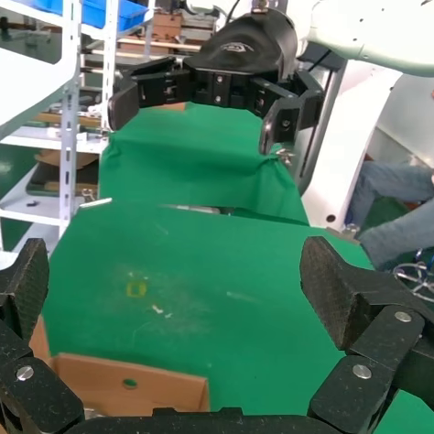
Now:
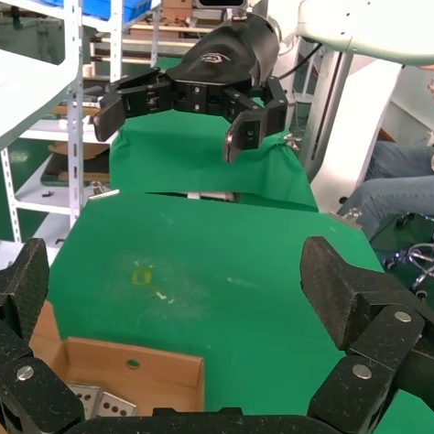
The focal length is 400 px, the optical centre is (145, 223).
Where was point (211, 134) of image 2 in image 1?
[203, 146]
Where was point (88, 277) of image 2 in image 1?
[79, 289]
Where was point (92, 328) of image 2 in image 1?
[84, 343]
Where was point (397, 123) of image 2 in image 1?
[379, 145]
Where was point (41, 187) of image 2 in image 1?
[26, 196]
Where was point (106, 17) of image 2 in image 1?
[100, 26]
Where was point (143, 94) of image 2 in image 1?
[160, 82]
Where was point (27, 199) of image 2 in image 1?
[12, 208]
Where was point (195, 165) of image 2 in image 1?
[186, 177]
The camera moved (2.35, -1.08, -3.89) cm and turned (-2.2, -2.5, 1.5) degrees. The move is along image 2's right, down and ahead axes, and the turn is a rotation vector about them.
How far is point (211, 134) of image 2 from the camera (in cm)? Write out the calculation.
Same point in image 1: (203, 146)
Lens distortion: small
Corrected for the turn = (203, 146) rotated by (2.2, 2.5, -1.5) degrees = (219, 128)
Parallax in x = 219 - 211 = 8 px, too small to triangulate
Estimated depth ~ 141.0 cm
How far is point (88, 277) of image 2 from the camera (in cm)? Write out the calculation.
Same point in image 1: (79, 289)
Lens distortion: small
Corrected for the turn = (79, 289) rotated by (2.2, 2.5, -1.5) degrees = (99, 274)
Parallax in x = 99 - 88 = 11 px
Pixels from centre = 99 - 145 = -46 px
Depth = (focal length * move right - pixels from centre * move ahead) / parallax = (400 * 2.35 - (-46) * (-3.89)) / 11 = (940 - 178.94) / 11 = 761.06 / 11 = 69.2 cm
